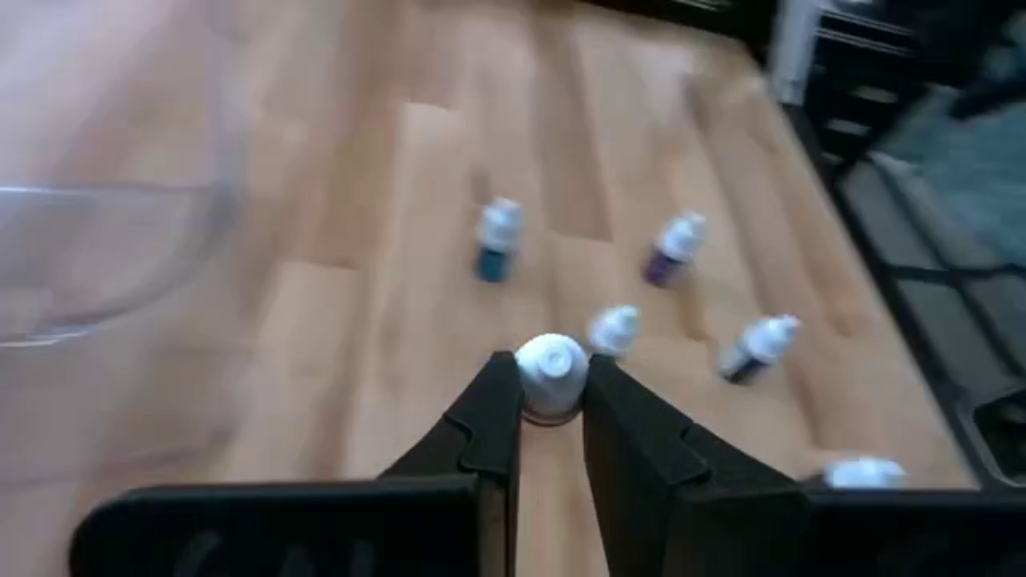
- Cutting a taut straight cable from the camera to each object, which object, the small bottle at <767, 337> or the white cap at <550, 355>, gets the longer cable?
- the small bottle
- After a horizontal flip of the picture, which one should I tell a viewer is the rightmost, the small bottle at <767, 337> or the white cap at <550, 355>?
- the white cap
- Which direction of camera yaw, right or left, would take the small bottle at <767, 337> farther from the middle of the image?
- left
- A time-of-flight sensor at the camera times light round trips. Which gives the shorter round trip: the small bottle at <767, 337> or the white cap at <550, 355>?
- the white cap
